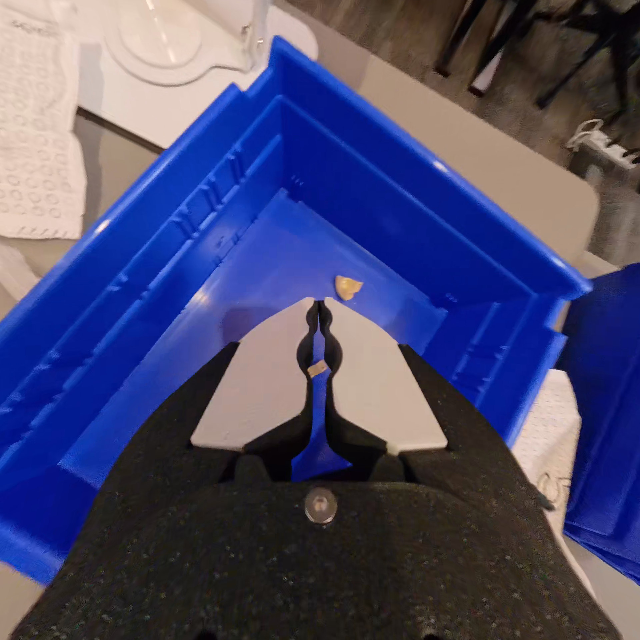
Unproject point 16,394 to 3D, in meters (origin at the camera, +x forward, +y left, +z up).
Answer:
(0.123, 0.138, -0.034)

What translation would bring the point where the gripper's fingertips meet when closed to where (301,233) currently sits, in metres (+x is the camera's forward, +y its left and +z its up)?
(0.084, 0.016, 0.064)

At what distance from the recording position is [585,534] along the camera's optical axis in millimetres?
200

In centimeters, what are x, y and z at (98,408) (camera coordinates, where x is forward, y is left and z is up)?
(18.6, 15.4, -6.1)

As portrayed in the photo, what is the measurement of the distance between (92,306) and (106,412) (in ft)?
0.34

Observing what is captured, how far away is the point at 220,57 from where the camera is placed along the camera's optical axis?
0.23 metres

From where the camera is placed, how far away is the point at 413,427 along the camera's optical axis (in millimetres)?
68

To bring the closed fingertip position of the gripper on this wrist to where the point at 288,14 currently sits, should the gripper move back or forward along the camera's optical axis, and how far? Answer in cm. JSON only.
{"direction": "forward", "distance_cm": 10.2}

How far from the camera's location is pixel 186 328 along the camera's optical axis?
0.21 metres

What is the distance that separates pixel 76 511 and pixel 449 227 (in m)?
0.29

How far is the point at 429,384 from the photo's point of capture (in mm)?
80

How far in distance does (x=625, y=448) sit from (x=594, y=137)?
1.76 meters

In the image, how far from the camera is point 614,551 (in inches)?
7.12

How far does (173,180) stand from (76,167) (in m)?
0.12

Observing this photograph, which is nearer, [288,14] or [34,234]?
[34,234]

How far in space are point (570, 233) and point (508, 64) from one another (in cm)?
164.9

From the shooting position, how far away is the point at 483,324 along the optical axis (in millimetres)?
191

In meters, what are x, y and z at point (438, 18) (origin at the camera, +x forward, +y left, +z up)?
(1.271, -0.563, 1.429)

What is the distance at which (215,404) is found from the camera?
0.238ft

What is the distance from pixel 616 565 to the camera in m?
0.18

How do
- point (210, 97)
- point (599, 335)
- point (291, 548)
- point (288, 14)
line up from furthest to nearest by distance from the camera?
1. point (599, 335)
2. point (288, 14)
3. point (210, 97)
4. point (291, 548)

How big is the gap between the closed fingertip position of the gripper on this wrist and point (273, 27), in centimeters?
27.1

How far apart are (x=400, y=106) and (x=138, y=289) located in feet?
0.92

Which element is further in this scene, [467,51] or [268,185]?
[467,51]

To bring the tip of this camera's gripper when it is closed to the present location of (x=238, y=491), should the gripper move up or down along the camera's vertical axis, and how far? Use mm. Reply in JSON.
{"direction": "down", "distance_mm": 42}

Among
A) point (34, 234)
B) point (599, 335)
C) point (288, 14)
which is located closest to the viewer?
point (34, 234)

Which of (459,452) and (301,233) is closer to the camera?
(459,452)
